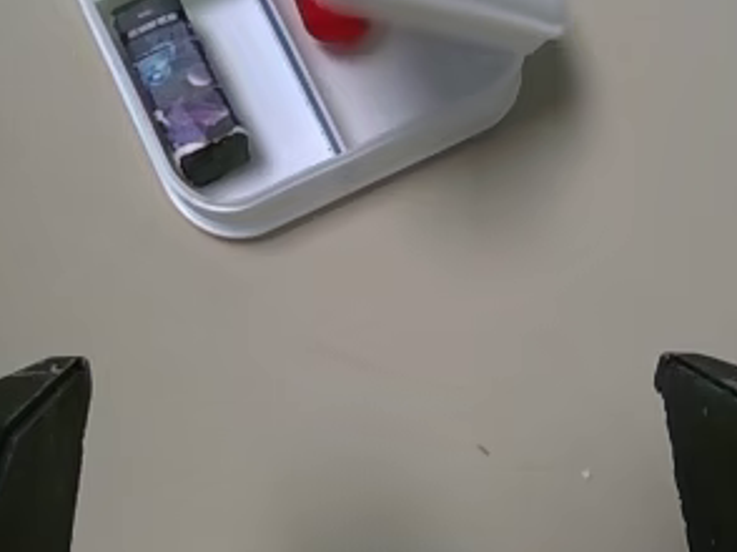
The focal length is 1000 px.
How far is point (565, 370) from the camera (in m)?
0.201
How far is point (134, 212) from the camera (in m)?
0.221
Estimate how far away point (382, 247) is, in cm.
21.2
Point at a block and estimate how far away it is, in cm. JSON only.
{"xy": [179, 84], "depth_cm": 21.5}
